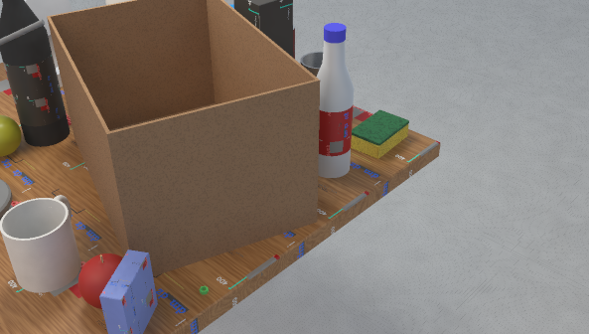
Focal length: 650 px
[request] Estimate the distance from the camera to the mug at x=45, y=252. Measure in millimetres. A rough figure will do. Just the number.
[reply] 763
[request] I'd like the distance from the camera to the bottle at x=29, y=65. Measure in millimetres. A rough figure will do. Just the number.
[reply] 984
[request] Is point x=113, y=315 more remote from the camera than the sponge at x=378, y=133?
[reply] Nope.
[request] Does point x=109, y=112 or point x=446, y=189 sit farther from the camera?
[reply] point x=446, y=189
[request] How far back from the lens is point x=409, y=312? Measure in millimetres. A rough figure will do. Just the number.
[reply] 1702
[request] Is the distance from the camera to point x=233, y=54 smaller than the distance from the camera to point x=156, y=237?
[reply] Nope.
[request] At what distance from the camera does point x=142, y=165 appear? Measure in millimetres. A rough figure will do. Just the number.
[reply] 725
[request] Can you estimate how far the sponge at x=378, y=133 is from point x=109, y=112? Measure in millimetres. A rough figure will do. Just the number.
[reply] 452
